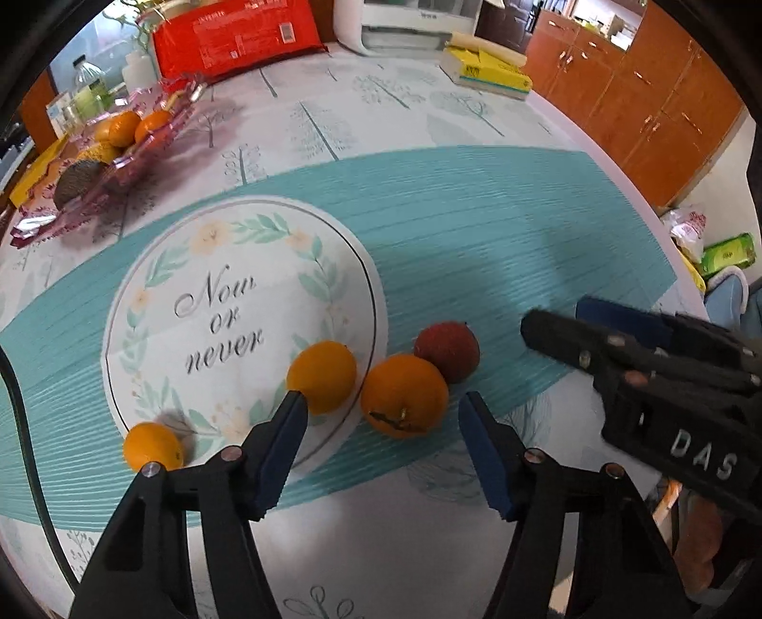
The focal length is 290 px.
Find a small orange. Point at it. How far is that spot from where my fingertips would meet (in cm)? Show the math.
Where the fingertips would meet: pixel (378, 399), depth ~ 13.1 cm
Small orange: pixel (403, 398), depth ~ 12.0 cm
Forward = object depth - fingertip depth = 12.0 - 13.1 = -1.1 cm
Right of the fingertips ~ 1.1 cm
Down from the fingertips ~ -0.3 cm
Total distance = sqrt(forward**2 + right**2 + down**2) = sqrt((-1.1)**2 + 1.1**2 + (-0.3)**2) = 1.6 cm
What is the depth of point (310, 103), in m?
0.27
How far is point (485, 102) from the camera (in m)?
0.32
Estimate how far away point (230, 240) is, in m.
0.18
